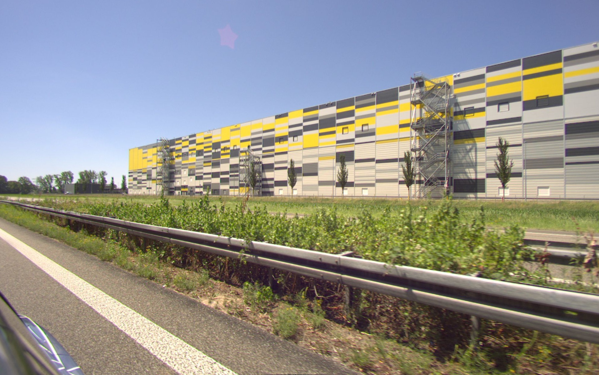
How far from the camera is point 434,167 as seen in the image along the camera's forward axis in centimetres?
7323

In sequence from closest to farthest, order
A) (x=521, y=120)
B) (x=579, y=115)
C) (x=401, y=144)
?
(x=579, y=115), (x=521, y=120), (x=401, y=144)

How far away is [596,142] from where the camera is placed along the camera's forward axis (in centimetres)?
5512

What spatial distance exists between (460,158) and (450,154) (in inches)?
86.1

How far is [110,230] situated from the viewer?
419 inches

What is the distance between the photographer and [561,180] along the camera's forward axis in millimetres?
58162

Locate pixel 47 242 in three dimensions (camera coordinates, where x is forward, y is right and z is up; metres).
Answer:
(9.12, -7.25, -1.58)

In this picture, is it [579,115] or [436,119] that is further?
[436,119]

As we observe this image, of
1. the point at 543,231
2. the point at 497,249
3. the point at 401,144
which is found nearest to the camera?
the point at 497,249

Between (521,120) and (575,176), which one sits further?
(521,120)

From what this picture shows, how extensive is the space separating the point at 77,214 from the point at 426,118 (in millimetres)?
72847

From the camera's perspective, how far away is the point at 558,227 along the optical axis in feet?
60.4

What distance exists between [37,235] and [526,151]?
75.4m

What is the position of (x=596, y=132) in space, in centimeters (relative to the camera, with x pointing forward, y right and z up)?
(5512, 5351, 933)

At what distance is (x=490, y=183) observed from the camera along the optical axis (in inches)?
2584

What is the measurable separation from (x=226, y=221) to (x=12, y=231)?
395 inches

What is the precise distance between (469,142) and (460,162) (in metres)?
4.69

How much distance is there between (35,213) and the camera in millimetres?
18608

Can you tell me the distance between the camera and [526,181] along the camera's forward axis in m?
61.6

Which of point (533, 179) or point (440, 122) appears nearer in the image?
point (533, 179)

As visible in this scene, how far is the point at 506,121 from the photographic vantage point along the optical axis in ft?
210

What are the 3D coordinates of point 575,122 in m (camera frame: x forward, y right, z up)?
(57.10, 51.39, 11.40)

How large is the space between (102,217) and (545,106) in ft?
249
